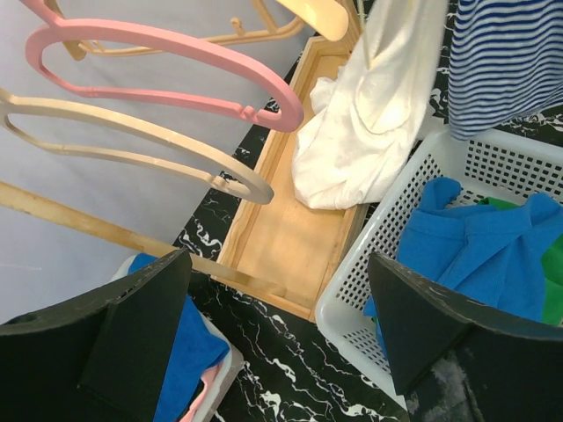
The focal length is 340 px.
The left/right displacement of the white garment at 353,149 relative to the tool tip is 0.114 meters to the right.
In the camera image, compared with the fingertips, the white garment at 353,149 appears higher.
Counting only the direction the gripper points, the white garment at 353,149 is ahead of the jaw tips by 0.360 meters.
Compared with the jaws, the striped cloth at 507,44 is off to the right.
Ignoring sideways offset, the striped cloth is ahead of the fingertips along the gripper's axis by 0.250 meters.
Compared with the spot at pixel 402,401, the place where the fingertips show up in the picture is higher.
